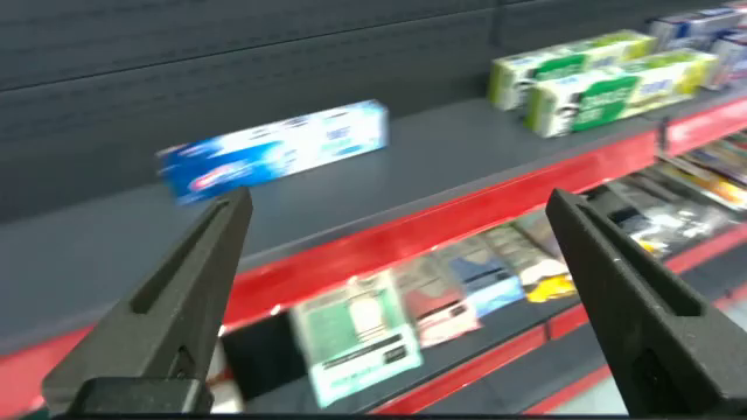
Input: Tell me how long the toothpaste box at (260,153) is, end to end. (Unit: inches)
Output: 8.2 inches
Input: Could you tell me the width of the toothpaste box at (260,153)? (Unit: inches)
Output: 2.0 inches
